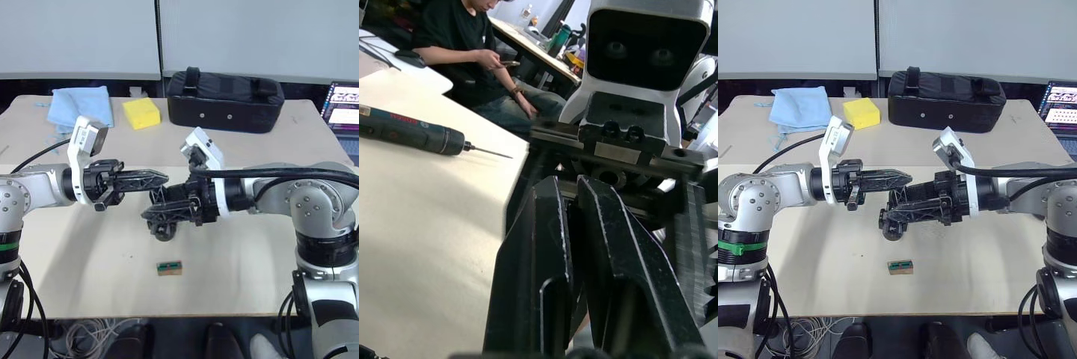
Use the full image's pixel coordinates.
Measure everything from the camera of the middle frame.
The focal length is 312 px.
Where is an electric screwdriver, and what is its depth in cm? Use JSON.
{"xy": [392, 128], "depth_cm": 38.9}
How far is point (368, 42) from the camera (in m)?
0.994
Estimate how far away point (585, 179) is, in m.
0.085
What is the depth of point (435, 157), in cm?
44.4
